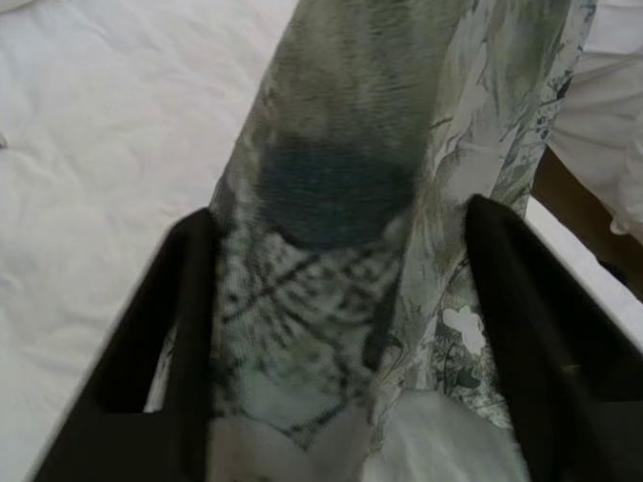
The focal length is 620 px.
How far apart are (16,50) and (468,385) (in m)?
0.639

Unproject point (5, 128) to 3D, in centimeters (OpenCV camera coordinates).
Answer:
(-34.6, -12.3, 65.2)

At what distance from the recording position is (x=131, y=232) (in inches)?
23.55

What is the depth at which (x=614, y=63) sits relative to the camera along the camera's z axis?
1027mm

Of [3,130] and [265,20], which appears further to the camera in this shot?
[265,20]

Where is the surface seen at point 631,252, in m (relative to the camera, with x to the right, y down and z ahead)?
(0.663, 0.027, 1.363)

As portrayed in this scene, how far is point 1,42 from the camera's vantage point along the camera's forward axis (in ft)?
2.397

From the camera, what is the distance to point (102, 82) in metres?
0.717

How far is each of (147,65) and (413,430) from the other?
20.75 inches

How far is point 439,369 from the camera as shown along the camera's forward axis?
53.5cm

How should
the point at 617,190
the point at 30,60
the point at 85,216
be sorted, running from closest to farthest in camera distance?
the point at 85,216, the point at 30,60, the point at 617,190

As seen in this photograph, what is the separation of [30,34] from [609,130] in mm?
914

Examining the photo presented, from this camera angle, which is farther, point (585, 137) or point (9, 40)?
point (585, 137)

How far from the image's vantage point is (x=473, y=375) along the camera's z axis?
52.6 cm

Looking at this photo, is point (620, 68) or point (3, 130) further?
point (620, 68)

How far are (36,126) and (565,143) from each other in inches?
36.81

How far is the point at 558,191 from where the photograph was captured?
1.457m

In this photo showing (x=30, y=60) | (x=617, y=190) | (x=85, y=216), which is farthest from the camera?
(x=617, y=190)

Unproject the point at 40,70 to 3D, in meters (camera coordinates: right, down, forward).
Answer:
(-0.335, -0.203, 0.714)

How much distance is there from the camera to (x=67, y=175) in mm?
627

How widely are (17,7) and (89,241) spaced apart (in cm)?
38.2

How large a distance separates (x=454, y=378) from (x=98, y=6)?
2.130ft

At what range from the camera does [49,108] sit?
0.679m
